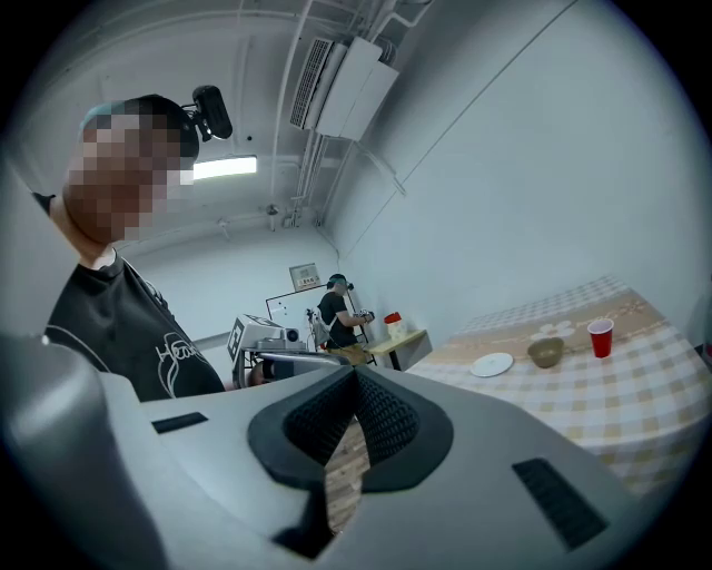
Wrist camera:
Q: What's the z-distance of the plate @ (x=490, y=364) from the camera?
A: 46.3 centimeters
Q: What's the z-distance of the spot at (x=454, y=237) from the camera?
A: 122.9 centimeters
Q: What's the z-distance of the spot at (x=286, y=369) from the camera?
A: 15.5 centimeters
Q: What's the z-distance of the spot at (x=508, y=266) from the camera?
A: 90.6 centimeters
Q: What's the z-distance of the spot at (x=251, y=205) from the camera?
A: 237.1 centimeters
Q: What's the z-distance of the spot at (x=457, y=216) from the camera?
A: 115.4 centimeters
